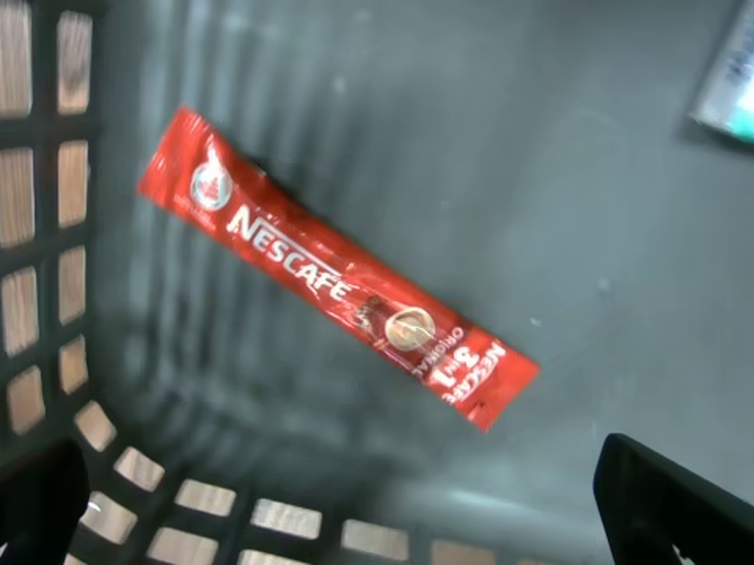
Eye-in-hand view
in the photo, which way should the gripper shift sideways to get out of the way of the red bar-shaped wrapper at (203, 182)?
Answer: right
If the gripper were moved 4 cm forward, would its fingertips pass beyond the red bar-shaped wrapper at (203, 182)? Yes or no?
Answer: No.
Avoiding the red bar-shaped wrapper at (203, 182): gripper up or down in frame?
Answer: down
